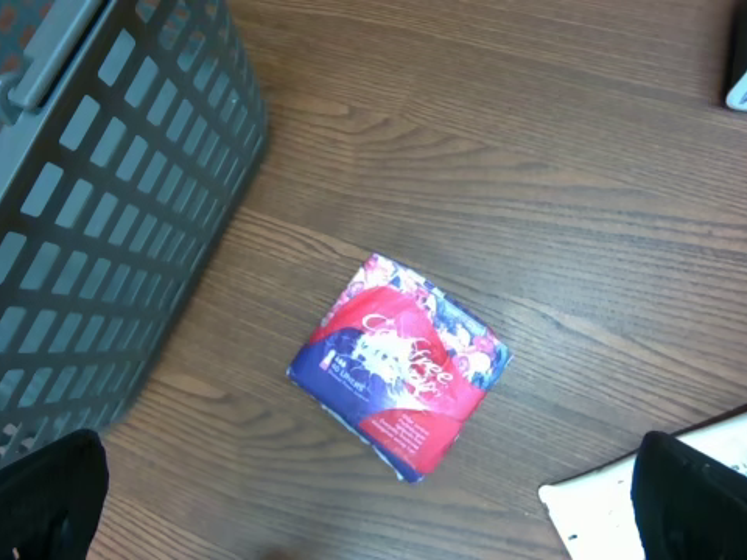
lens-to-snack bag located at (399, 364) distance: 36.9 cm
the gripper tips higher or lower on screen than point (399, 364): lower
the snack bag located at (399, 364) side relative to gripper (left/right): right
